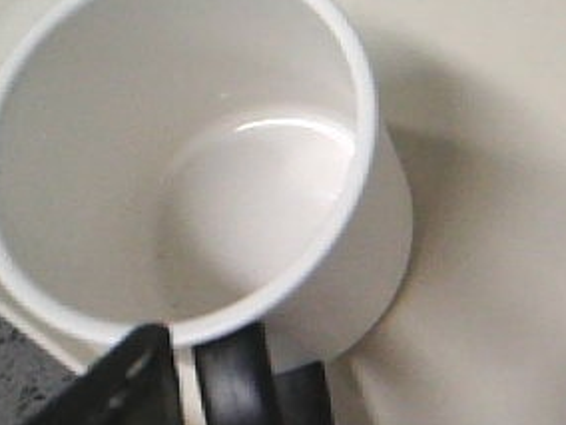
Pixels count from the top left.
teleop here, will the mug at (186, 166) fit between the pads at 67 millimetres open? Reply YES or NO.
NO.
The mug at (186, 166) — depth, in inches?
12.4 inches.
